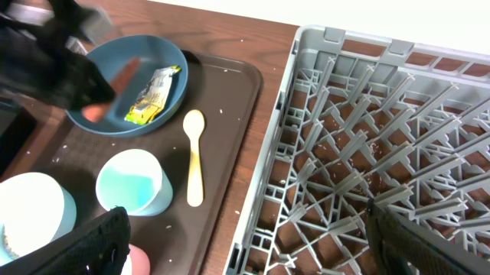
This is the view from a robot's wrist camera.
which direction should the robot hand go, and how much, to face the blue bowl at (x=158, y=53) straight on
6.1 inches left; 0.8 inches up

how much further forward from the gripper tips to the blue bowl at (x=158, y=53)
15.7 inches

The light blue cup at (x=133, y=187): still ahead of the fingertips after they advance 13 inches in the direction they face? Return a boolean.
False

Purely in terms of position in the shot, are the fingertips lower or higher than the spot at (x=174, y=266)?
Higher

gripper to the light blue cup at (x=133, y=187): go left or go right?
Left

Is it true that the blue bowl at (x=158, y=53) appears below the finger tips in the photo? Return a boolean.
False

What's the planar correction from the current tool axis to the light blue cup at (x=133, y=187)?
5.7 inches left; 4.9 inches down

